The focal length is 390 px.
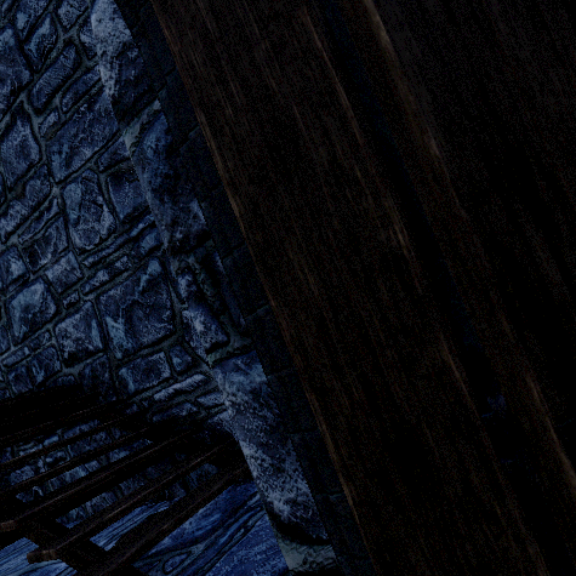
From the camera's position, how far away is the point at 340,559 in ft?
3.34

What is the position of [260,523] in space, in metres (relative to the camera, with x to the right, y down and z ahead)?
(-0.19, 1.62, 2.53)

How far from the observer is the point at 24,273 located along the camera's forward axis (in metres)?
5.25

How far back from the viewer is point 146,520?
11.9 feet

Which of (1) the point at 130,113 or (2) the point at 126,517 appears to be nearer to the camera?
(1) the point at 130,113

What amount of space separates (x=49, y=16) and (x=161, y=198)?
14.1 ft

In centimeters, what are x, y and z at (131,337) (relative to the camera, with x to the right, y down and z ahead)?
(-170, 57, 434)

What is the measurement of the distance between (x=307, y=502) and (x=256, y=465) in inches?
10.8

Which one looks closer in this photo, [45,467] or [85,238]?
[85,238]

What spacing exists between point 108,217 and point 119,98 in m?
2.74

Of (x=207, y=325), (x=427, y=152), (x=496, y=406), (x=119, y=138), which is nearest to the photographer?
(x=427, y=152)

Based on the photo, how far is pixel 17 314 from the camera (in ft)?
17.7

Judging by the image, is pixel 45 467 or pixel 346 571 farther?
pixel 45 467

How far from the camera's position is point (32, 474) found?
5.49 m

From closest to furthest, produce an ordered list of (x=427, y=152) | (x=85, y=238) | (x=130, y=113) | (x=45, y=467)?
(x=427, y=152), (x=130, y=113), (x=85, y=238), (x=45, y=467)

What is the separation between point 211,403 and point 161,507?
52.2 inches

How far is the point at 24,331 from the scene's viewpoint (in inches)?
210

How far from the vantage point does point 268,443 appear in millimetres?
1588

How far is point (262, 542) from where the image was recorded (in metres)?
2.22

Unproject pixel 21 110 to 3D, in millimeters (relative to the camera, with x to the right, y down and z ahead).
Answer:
(-3149, -2057, 5059)

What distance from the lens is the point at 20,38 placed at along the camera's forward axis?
4978 mm

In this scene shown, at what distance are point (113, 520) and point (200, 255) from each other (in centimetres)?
204

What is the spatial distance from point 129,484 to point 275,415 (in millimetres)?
3899
